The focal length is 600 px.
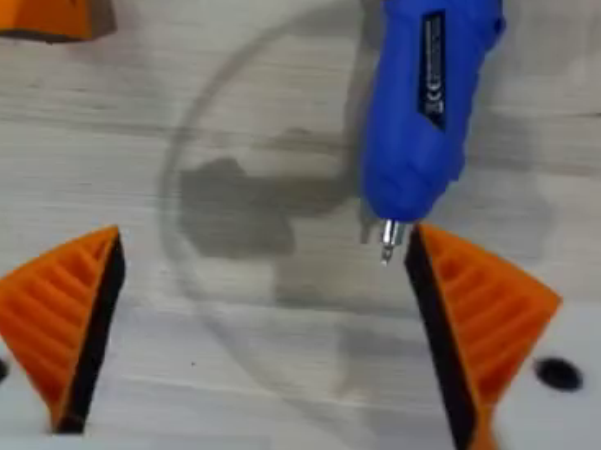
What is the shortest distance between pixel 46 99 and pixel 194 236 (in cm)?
10.8

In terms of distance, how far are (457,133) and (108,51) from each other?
0.180 m

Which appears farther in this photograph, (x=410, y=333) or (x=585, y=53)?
(x=410, y=333)

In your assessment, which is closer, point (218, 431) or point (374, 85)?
point (374, 85)

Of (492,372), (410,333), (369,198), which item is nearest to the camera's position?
(492,372)

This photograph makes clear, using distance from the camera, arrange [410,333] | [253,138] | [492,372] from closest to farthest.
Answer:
[492,372] < [253,138] < [410,333]

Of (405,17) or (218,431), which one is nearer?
(405,17)

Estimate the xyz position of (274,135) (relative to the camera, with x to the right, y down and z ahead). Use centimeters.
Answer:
(-1.4, -4.8, 31.5)

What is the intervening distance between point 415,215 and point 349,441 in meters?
0.153

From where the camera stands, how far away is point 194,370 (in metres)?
0.349

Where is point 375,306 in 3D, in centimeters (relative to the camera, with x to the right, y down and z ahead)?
(4.1, 4.5, 33.8)

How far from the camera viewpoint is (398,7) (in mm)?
266

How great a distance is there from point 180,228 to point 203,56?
0.093m

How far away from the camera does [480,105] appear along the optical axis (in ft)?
1.018

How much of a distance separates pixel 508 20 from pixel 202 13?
152mm

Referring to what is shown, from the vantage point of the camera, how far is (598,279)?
0.332 m

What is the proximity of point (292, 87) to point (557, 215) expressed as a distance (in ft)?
0.505

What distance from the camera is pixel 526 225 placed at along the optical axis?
0.325 meters

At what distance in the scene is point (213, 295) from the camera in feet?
1.107

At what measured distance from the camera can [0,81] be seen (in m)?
0.309

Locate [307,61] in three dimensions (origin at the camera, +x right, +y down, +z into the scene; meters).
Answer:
(0.003, -0.084, 0.305)

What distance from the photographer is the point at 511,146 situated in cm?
31.5

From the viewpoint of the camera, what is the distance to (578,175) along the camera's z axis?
319 mm
